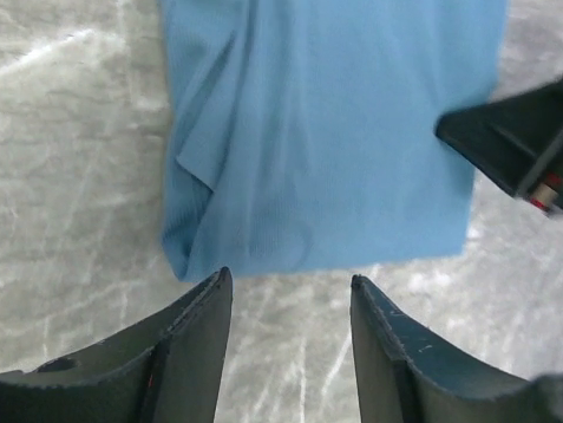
Which of the two, the point at (388, 350) or the point at (237, 31), is further from the camera? point at (237, 31)
What's the as-the-crow-flies distance from the point at (309, 332) to the point at (24, 337)? In mm, please. Digits only. 158
ok so the point at (24, 337) and the point at (309, 332), which one is further away from the camera in this shot point at (309, 332)
I want to know how far the point at (380, 111) is from the camera. In mm, please. Digits only. 271
depth from camera for the point at (77, 282)
In mm, please. Digits only. 211
What's the camera depth reading for the point at (157, 147)? In mm, please. Digits only. 218
